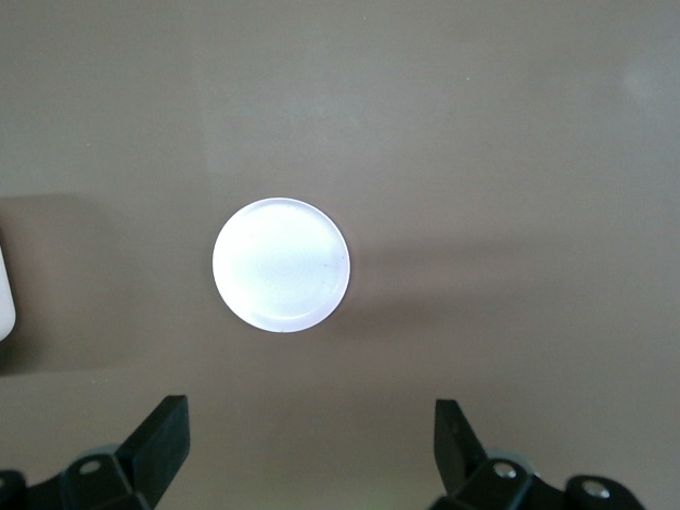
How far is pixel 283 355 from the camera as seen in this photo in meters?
0.60

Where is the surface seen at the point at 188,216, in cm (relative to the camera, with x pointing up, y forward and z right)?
(5.3, 57.4, -20.7)

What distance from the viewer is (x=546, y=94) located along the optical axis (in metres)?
0.53

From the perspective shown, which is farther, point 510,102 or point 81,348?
point 81,348

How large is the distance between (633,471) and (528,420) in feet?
0.59

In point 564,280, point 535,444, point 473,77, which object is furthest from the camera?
point 535,444

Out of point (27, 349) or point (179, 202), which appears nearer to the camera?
point (179, 202)

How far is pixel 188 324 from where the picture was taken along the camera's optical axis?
603 mm

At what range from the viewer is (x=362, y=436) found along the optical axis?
62.3 cm

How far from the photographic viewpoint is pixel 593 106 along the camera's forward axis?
0.53 m

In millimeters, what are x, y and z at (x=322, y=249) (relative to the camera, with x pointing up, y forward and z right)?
(8, 571, -23)

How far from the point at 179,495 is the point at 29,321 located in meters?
0.35

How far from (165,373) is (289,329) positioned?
20.5cm

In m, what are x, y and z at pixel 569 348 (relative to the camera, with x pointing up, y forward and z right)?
(-0.133, 0.587, 0.325)

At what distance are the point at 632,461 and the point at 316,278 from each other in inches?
21.35

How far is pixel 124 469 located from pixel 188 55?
54.6cm

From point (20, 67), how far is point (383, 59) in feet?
1.55

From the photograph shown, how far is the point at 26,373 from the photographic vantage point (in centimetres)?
62.8

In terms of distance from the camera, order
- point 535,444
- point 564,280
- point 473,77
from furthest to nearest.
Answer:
point 535,444 → point 564,280 → point 473,77

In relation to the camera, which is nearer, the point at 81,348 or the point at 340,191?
the point at 340,191

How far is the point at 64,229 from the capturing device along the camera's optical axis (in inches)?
23.01

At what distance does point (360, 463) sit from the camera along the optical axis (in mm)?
631

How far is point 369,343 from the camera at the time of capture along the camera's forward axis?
0.60m
